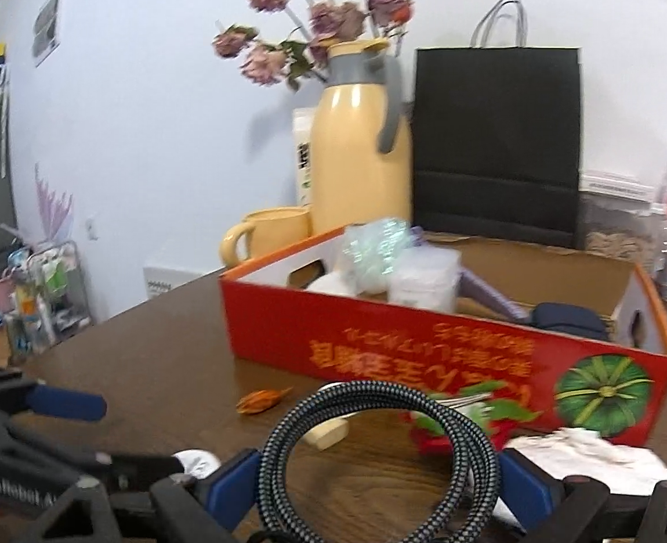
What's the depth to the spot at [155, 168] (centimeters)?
The camera is 119.4 cm from the spot at [155, 168].
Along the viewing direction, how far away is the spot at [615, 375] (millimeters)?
Depth: 200 mm.
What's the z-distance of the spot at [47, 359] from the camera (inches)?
Estimated at 15.4 in.
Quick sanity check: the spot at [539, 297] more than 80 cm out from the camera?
Nope
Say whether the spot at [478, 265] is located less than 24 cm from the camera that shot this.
Nope
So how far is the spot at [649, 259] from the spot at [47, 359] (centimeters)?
About 74.2 cm.
